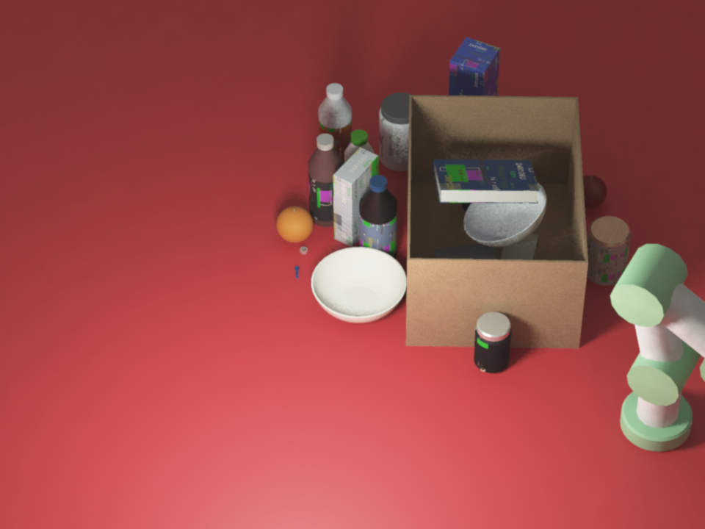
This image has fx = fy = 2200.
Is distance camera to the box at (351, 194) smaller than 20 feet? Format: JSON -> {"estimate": true}
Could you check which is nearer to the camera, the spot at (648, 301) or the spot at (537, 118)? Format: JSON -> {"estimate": "spot at (648, 301)"}
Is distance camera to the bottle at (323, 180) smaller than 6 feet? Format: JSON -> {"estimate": false}
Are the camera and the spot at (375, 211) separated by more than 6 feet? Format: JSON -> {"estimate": true}
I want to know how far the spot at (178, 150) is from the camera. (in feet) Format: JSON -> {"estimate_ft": 13.6}
